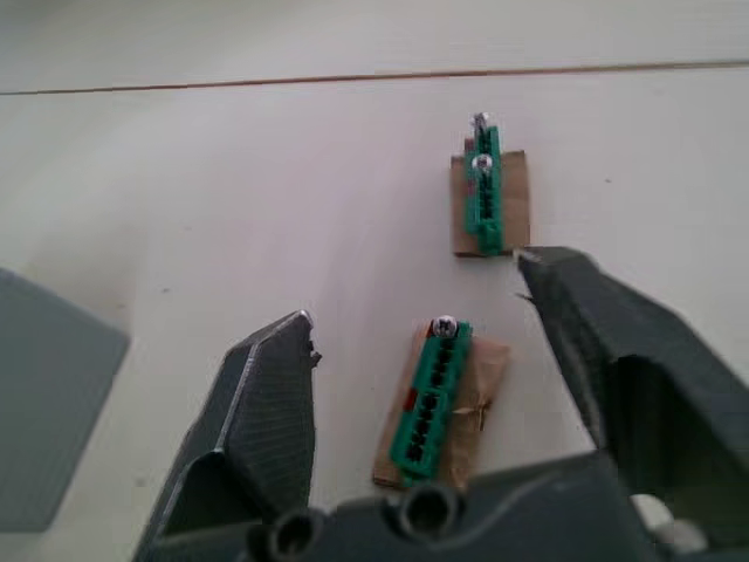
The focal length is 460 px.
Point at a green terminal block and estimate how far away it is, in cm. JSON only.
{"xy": [427, 406], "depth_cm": 11.9}
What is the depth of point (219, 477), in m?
0.066
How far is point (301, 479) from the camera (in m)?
0.083
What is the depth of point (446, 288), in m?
0.147
